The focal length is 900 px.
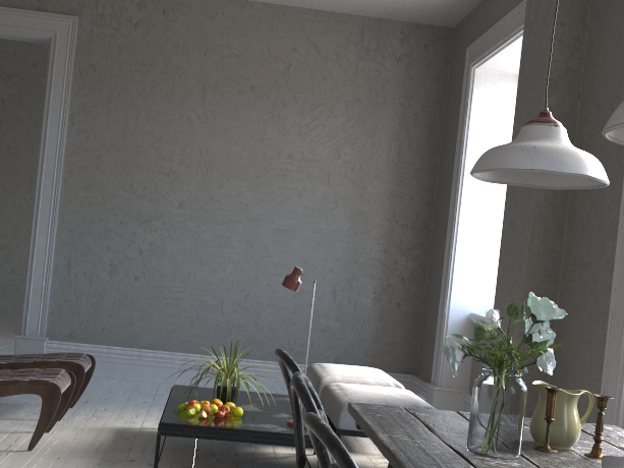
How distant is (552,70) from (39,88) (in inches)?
259

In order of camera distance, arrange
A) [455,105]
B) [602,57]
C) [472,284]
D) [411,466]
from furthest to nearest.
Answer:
1. [455,105]
2. [472,284]
3. [602,57]
4. [411,466]

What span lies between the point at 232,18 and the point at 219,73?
0.48 metres

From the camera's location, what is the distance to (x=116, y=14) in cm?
755

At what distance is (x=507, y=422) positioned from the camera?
2.17m

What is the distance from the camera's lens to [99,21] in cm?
754

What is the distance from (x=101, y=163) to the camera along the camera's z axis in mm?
7514

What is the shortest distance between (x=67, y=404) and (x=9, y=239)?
4.56 m

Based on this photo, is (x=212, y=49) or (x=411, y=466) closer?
(x=411, y=466)

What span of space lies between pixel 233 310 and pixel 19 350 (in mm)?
1779

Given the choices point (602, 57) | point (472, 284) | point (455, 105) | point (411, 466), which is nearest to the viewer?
point (411, 466)

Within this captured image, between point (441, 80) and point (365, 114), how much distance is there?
0.72 meters

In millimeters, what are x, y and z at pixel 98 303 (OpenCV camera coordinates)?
(-1782, 582, 7488)

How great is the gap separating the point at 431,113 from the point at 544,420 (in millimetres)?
5625

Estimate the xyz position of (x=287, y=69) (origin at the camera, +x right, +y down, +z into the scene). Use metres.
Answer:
(-0.21, -1.39, 7.69)

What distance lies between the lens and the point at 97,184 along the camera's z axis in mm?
7507

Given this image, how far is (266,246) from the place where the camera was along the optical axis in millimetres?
7637

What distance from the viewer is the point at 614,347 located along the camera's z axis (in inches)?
156

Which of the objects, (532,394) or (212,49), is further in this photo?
(212,49)

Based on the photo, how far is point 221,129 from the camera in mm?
7623

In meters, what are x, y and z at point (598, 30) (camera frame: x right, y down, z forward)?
(1.46, -1.04, 4.65)

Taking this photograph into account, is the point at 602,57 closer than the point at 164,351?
Yes

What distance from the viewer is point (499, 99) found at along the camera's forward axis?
698 cm
